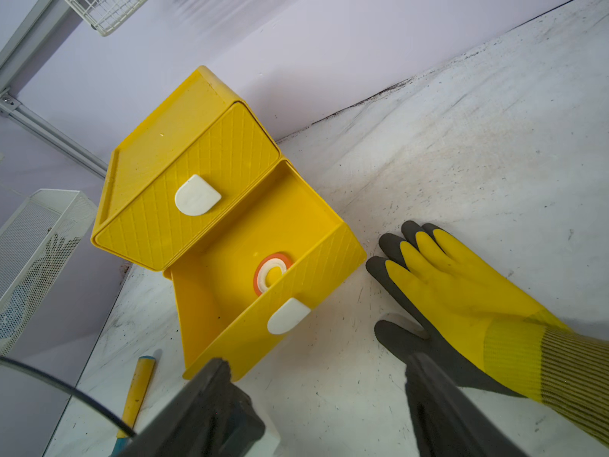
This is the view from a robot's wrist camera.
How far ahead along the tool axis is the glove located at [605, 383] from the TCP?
Approx. 0.042 meters.
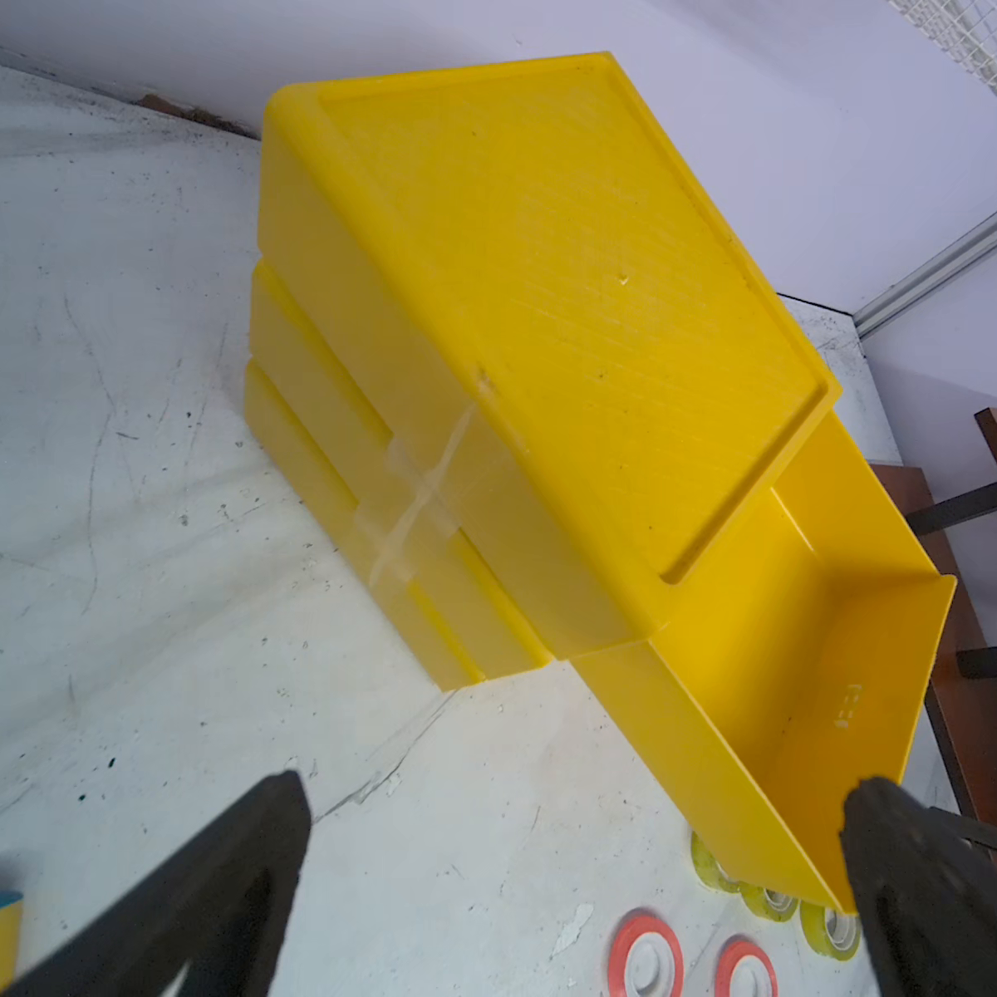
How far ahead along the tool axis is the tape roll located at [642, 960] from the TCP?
Approx. 0.134 meters.
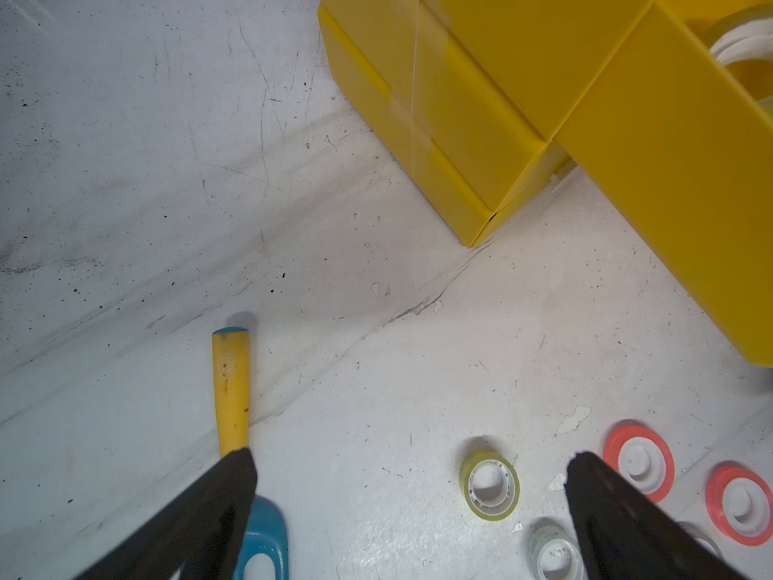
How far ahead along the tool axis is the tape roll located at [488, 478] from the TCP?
Approx. 0.104 meters.
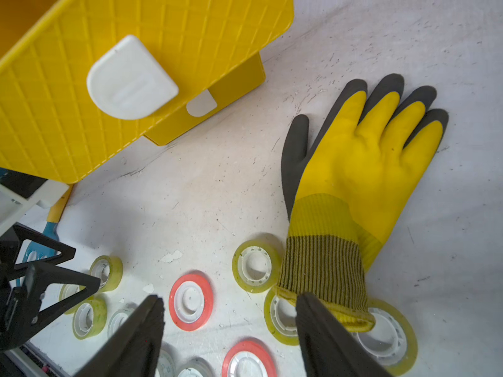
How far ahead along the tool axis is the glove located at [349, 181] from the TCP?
Approx. 0.109 meters.
